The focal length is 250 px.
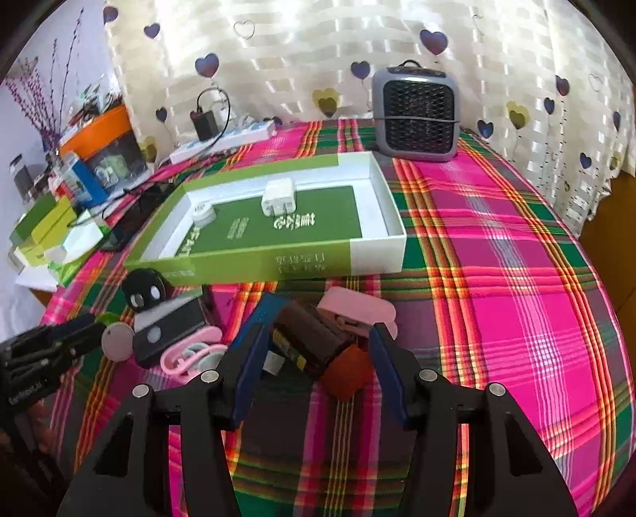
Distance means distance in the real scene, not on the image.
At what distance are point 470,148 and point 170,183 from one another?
0.52 metres

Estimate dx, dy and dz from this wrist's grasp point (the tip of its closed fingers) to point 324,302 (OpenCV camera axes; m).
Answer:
(0.004, -0.016, 0.009)

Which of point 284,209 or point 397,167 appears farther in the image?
point 397,167

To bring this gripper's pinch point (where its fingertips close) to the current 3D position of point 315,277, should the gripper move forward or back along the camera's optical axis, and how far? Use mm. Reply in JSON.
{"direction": "forward", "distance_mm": 46}

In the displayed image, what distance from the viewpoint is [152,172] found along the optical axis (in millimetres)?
492

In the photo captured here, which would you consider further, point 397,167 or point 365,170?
point 397,167

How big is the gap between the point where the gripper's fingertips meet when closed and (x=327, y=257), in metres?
0.05

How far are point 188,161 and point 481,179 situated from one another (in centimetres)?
55.5

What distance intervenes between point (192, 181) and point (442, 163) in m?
0.34

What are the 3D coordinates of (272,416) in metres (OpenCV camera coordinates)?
(-0.024, 0.083, 0.116)

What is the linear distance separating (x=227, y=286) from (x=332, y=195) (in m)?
0.14

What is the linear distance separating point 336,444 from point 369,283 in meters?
0.11

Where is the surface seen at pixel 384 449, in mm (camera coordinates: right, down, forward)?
(35, 94, 96)

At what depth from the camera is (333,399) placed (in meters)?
0.12

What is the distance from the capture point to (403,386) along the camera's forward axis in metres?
0.07

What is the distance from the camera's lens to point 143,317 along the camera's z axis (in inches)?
6.40

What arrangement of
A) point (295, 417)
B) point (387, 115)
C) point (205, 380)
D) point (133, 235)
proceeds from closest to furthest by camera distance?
1. point (205, 380)
2. point (295, 417)
3. point (387, 115)
4. point (133, 235)

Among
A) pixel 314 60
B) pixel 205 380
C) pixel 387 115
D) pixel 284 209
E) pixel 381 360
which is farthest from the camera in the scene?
pixel 314 60

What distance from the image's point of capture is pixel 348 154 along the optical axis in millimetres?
245

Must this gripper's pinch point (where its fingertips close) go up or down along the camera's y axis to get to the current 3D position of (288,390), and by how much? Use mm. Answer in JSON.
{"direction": "down", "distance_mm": 34}

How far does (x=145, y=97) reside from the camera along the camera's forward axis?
1.241ft

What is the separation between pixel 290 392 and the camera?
12.5 centimetres

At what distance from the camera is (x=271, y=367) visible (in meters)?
0.13

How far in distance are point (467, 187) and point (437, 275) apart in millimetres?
157

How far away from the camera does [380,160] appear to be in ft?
0.98

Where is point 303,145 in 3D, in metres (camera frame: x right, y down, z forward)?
(-0.023, -0.210, 0.387)

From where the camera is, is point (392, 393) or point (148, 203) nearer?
point (392, 393)
